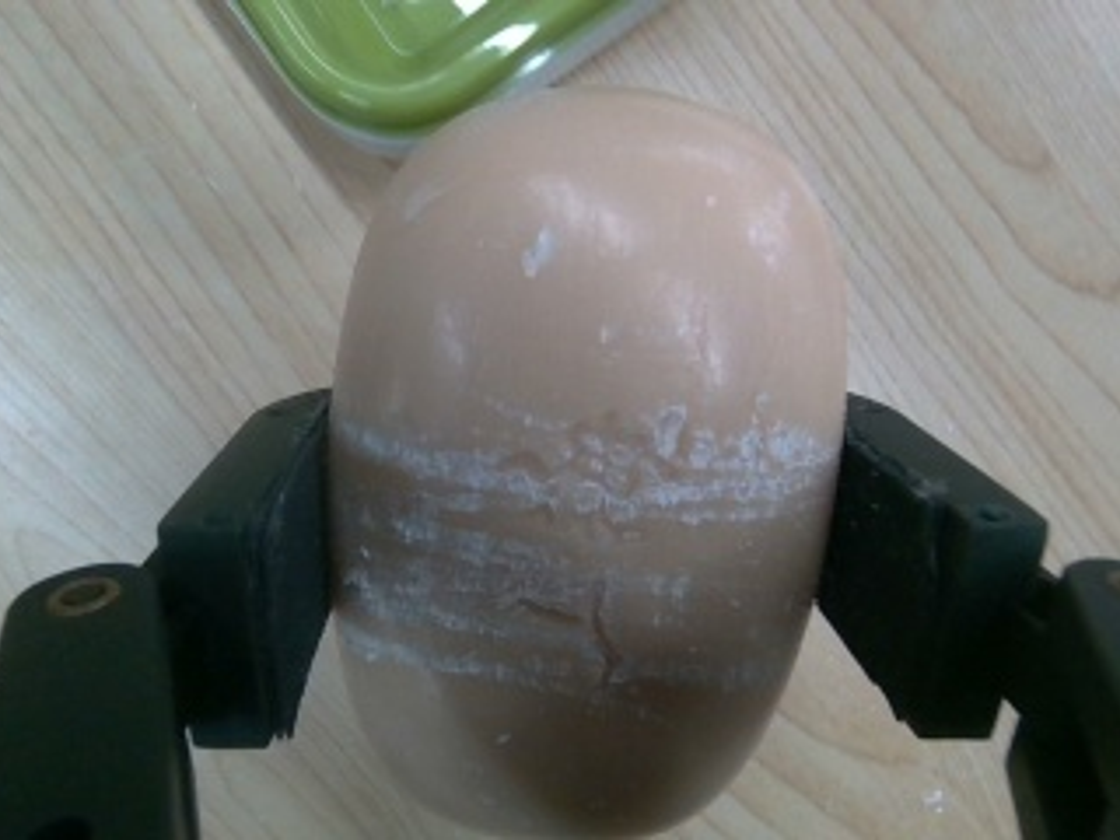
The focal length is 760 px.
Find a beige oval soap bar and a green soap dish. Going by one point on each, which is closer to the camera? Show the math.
Beige oval soap bar: at (589, 421), depth: about 7.3 cm
Green soap dish: at (386, 61), depth: about 12.7 cm
Compare the depths: 7.3 < 12.7
Closer: beige oval soap bar
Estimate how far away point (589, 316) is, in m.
0.07
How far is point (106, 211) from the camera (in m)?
0.15
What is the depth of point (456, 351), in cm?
7.4
